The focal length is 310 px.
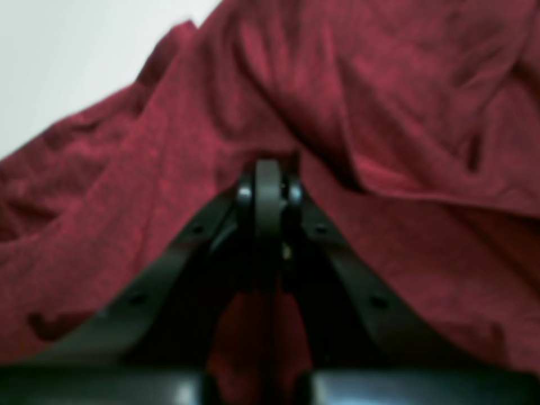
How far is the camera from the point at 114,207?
0.418 ft

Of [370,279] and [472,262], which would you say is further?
[472,262]

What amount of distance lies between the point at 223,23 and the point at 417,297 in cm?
13.3

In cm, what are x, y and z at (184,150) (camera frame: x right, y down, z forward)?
(-3.6, -2.2, 12.9)

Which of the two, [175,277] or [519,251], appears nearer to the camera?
[175,277]

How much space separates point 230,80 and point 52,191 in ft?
0.317

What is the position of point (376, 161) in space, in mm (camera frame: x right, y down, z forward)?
(43, -17, 125)

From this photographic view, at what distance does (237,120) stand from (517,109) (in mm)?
114

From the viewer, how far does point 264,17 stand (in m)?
0.127

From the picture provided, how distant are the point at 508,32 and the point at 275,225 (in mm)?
124

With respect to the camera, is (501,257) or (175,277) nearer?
(175,277)

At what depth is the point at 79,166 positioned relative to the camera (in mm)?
140

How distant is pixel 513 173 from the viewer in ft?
0.401

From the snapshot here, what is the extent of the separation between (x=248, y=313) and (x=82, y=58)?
5.86 inches

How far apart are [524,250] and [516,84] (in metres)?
0.067

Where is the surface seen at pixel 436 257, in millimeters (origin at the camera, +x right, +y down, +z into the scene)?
(64, 21, 118)

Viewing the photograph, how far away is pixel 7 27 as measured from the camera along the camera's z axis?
0.164 metres

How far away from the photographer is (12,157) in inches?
5.93

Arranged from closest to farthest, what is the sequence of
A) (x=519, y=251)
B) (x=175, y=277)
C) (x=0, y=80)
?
(x=175, y=277), (x=519, y=251), (x=0, y=80)

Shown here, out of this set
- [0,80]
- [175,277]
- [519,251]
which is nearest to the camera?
[175,277]

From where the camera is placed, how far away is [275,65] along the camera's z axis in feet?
0.409

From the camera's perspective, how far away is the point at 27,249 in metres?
0.130

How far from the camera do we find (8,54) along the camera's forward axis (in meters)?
0.162
